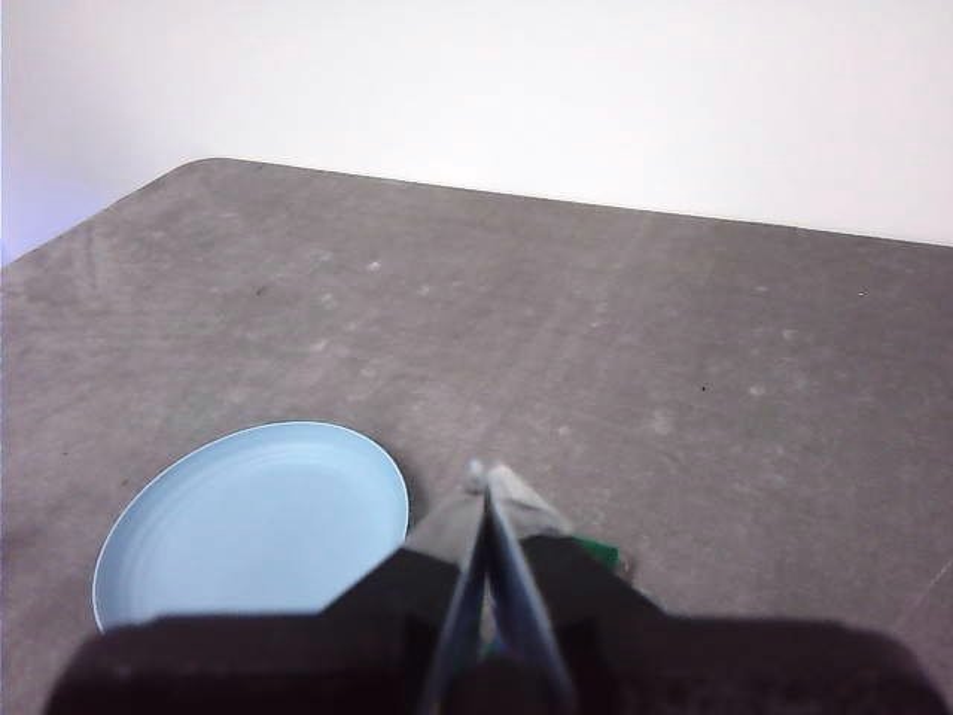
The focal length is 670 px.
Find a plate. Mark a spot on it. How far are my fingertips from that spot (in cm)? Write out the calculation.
Where the fingertips would meet: pixel (487, 485), depth ≈ 13.4 cm
Plate: pixel (249, 522), depth ≈ 47.2 cm
Forward = object depth − fingertip depth = 47.2 − 13.4 = 33.8 cm
Right of the fingertips ≈ -16.7 cm
Down from the fingertips ≈ 9.1 cm
Straight-line distance = √(forward² + right² + down²) = √(33.8² + (-16.7)² + 9.1²) = 38.8 cm
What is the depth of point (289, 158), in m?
0.971
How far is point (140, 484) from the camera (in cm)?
51.8
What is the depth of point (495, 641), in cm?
21.1
